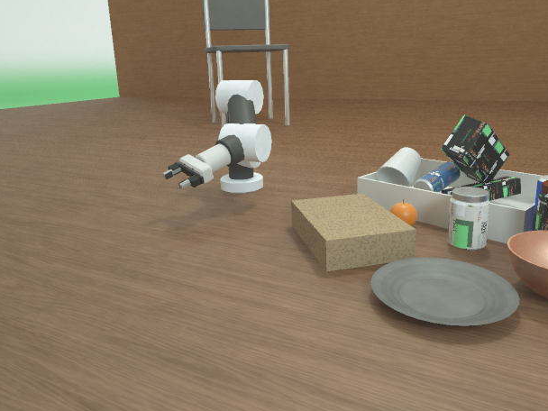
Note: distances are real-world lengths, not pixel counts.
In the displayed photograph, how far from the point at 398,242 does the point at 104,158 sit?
144.2 cm

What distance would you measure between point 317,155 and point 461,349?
1.262m

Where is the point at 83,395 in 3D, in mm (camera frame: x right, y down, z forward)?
(-218, 217, 540)

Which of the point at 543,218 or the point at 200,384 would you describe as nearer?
the point at 200,384

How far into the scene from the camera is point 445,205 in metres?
0.973

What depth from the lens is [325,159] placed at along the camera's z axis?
1.700 m

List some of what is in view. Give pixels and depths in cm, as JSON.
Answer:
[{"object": "jar", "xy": [469, 218], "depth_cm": 84.5}, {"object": "box", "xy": [351, 232], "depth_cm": 82.4}, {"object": "plate", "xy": [444, 291], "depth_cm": 71.8}]

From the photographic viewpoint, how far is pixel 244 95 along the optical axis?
1239mm

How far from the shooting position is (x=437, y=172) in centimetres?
108.5

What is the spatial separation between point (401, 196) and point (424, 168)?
1.033ft

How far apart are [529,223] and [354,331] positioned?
1.580 feet

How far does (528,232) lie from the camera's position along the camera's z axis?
761 mm

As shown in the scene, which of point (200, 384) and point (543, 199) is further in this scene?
point (543, 199)

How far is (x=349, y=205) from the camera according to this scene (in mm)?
974

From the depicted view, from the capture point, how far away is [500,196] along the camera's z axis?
1.060 m

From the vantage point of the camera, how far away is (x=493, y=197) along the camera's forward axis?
1.055 meters

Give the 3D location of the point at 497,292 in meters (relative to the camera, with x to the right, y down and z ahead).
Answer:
(0.342, 0.132, 0.691)
